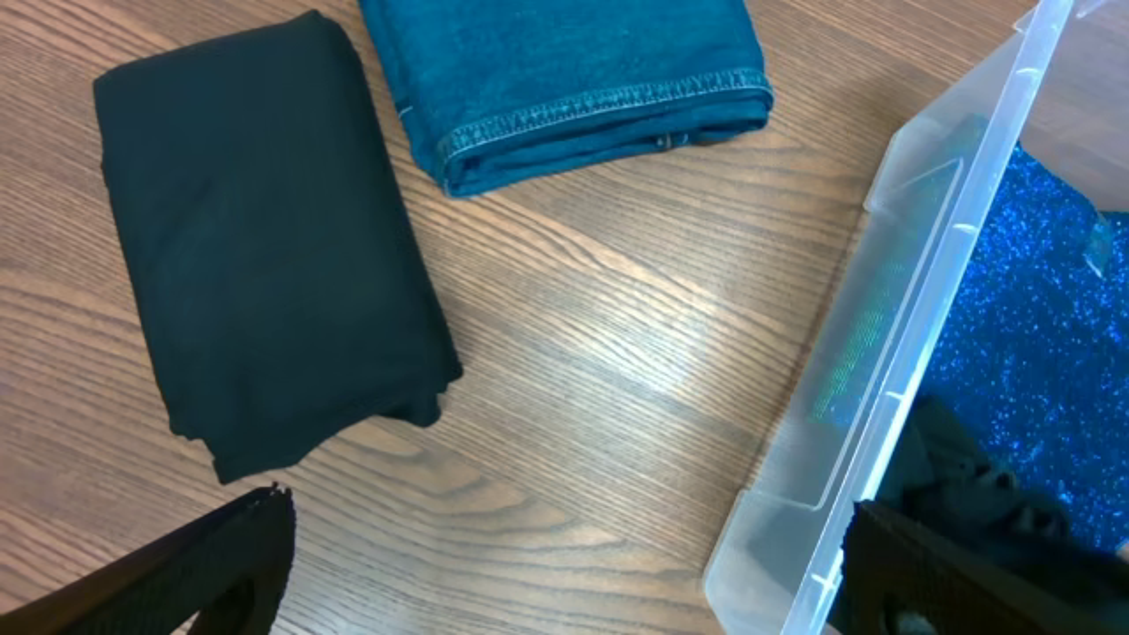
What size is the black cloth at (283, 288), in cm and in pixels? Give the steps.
Real size ≈ 22.7 cm
Endpoints: (210, 41), (327, 437)
Apparent size = sqrt((327 - 210)^2 + (437 - 41)^2) = 413 px
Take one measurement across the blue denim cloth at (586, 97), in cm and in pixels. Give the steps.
Real size ≈ 22.3 cm
Endpoints: (394, 97), (771, 97)
Apparent size = 771 - 394 = 377 px
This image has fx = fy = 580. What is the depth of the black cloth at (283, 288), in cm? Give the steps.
Depth = focal length * real size / apparent size = 580 * 22.7 / 413 = 31.9 cm
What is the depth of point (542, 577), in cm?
34.3
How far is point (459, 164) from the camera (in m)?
0.32
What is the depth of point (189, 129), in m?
0.30
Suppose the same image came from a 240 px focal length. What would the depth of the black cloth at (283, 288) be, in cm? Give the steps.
Depth = focal length * real size / apparent size = 240 * 22.7 / 413 = 13.2 cm
